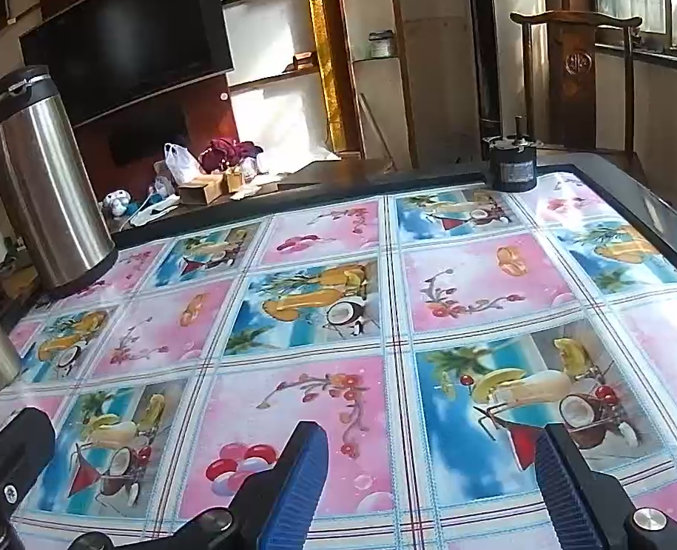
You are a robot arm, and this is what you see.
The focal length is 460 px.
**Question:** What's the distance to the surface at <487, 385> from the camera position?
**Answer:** 0.266 m.

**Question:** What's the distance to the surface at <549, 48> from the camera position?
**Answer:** 1.473 m.

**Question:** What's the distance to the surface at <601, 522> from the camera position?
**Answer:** 0.062 m.

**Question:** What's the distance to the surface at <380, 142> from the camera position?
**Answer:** 2.300 m.

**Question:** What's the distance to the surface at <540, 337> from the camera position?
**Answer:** 0.289 m.

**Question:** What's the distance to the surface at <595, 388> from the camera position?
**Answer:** 0.235 m.

